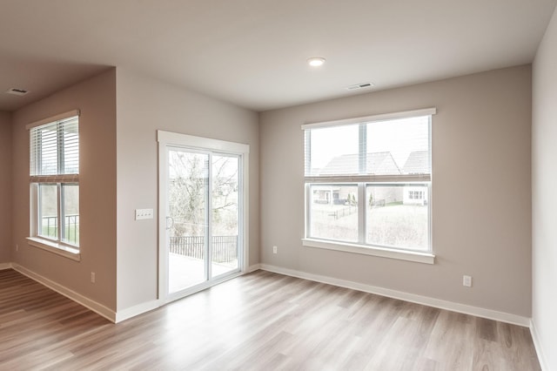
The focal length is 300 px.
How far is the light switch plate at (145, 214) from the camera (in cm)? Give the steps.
Endpoints: (134, 214), (153, 213)
Real size: about 21.7 cm
Size in pixels = sqrt((153 - 134)^2 + (214 - 213)^2) = 19 px
Distance = focal length * real size / size in pixels = 300 * 21.7 / 19 = 342.6 cm
